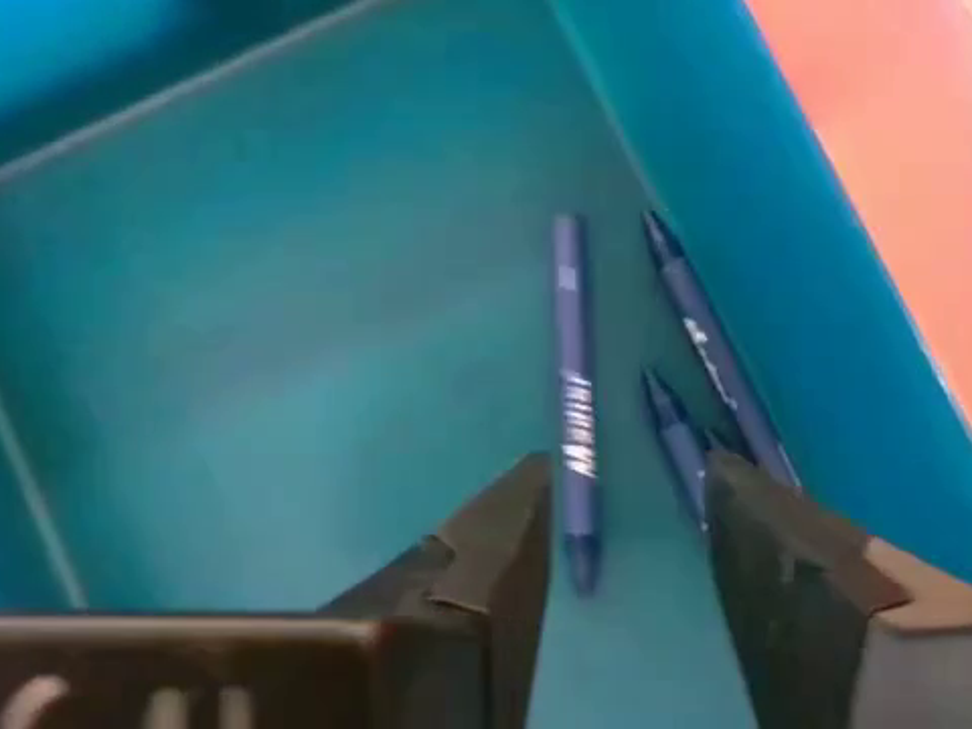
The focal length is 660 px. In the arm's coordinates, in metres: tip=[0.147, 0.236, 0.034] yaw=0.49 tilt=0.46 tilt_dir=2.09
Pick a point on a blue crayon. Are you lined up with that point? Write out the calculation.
Blue crayon: pixel (578, 472)
Going straight down, the gripper lands at: (625, 473)
Offset right in the picture ≈ -0.011 m
Offset up in the picture ≈ 0.000 m
Picture right, in the arm's axes = (cos(yaw), sin(yaw)) = (cos(0.49), sin(0.49)) = (0.882, 0.471)
Picture up, in the arm's axes = (-sin(yaw), cos(yaw)) = (-0.471, 0.882)
Move = offset right × picture right + offset up × picture up = -0.011 × (0.882, 0.471) + 0.000 × (-0.471, 0.882) = (-0.010, -0.005) m
Target = tip + move = (0.147, 0.236) + (-0.010, -0.005) = (0.137, 0.231) m
Distance to move = √((-0.010)² + (-0.005)²) = 0.011 m
Lined up (within 0.02 m)? 0.011 < 0.02, so yes
